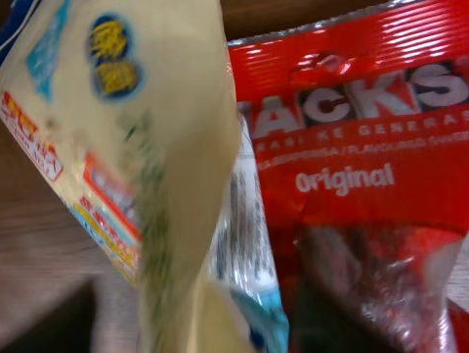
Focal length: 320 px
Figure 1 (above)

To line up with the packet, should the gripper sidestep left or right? right
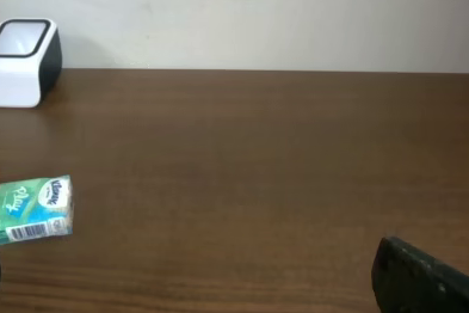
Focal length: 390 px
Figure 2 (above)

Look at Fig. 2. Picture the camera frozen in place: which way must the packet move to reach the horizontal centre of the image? right
